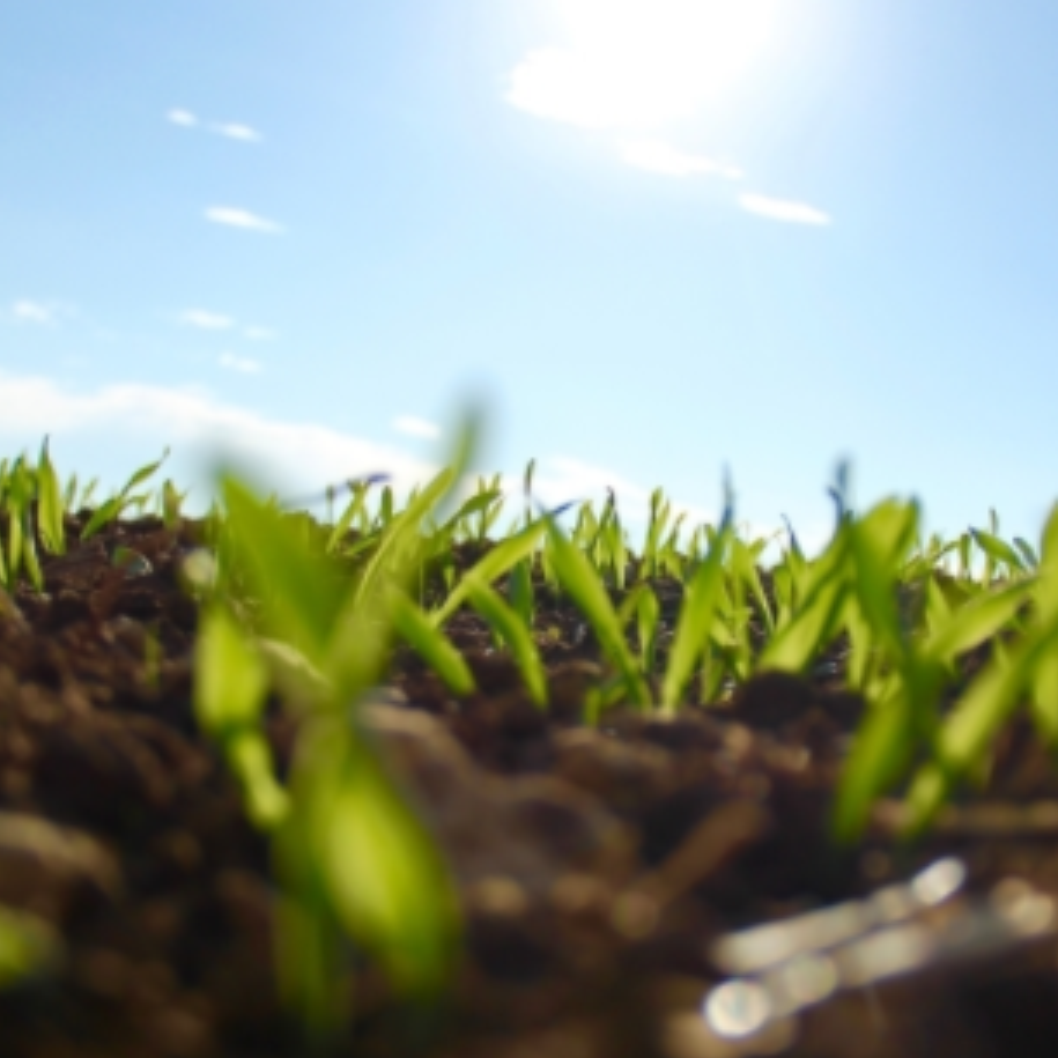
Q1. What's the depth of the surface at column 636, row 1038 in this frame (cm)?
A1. approximately 21.7 centimeters

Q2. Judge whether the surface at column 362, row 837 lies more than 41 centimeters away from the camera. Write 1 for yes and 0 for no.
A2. 0

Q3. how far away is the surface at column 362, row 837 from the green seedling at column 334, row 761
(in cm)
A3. approximately 0.9 centimeters

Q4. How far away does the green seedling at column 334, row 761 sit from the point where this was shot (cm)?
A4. approximately 20.6 centimeters

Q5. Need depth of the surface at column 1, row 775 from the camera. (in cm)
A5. approximately 29.3 centimeters

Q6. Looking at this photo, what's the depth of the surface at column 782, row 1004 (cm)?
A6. approximately 22.0 centimeters

